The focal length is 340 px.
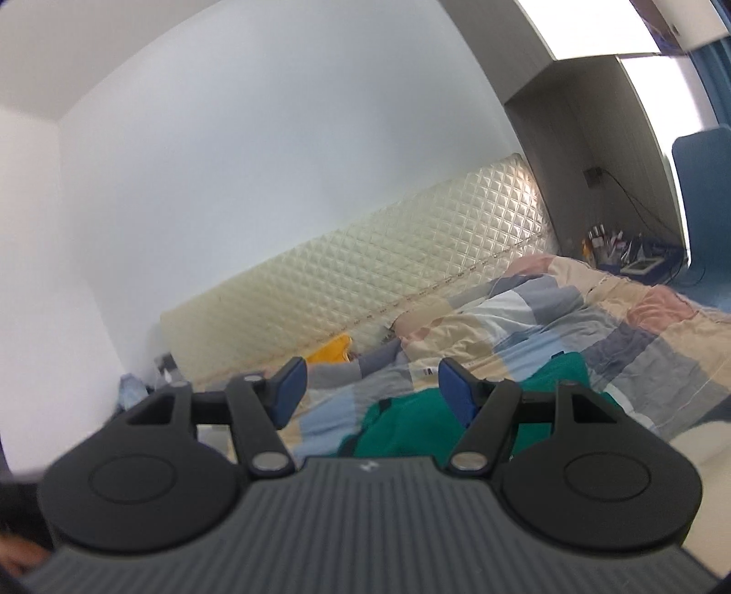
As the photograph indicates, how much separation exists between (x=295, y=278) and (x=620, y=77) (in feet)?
5.146

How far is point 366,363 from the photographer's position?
958 mm

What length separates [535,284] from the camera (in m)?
0.910

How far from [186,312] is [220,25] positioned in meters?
1.490

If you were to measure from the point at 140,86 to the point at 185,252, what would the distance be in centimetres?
101.7

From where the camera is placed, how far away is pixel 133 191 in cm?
136.3

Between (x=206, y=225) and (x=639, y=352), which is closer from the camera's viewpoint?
(x=639, y=352)

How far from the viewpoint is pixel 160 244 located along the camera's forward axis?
140.4cm

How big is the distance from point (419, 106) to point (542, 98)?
0.592 metres

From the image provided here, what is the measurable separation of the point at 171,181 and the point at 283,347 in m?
0.964

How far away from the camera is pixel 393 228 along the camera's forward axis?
1.306 m

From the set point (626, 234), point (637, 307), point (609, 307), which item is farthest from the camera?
point (626, 234)

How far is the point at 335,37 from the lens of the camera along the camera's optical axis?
1297mm

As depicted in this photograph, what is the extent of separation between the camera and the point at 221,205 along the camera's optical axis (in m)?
1.397

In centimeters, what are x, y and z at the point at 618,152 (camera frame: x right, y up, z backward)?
(108.4, 57.6, -111.3)

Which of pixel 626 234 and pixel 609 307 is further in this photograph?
pixel 626 234

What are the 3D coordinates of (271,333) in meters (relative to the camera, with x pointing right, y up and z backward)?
(-0.410, -0.203, -1.332)

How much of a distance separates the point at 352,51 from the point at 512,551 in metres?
1.705

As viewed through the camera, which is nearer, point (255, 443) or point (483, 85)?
point (255, 443)

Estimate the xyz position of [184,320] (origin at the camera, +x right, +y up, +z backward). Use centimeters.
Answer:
(-84.1, -16.3, -134.8)

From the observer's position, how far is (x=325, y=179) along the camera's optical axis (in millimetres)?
1394

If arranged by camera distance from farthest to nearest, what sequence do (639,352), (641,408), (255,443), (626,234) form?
(626,234) → (639,352) → (641,408) → (255,443)

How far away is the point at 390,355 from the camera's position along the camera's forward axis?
3.235 ft
